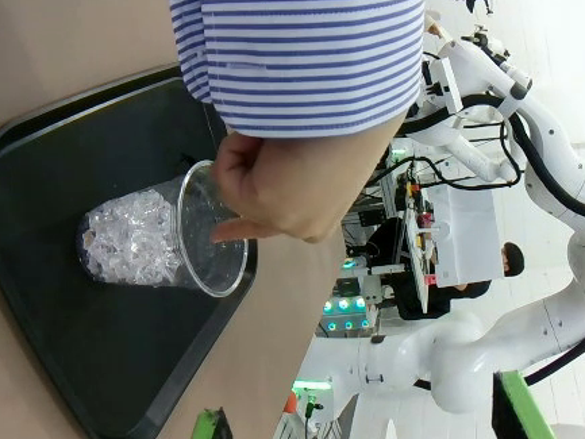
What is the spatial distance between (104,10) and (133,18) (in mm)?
40

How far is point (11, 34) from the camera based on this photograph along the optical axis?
0.956 ft

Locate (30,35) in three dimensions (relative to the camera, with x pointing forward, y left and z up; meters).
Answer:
(0.308, 0.195, 0.138)

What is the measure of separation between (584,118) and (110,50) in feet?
13.683

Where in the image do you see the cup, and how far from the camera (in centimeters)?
(162, 243), 30.9 centimeters

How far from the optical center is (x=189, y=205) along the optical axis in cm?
36.0

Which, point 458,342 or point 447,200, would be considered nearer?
point 458,342

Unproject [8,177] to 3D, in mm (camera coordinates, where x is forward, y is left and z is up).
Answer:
(289, 190, 32)

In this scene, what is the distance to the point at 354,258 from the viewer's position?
9.652 ft

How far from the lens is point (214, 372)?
1.643ft

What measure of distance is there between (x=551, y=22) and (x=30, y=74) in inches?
159.29

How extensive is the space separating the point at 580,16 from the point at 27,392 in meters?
4.198

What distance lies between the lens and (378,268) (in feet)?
9.126

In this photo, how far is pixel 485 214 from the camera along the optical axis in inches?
100.34

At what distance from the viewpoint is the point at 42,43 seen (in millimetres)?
320

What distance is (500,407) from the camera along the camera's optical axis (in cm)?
12.6

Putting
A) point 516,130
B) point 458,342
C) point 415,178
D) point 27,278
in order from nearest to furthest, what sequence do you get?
point 27,278 → point 516,130 → point 458,342 → point 415,178
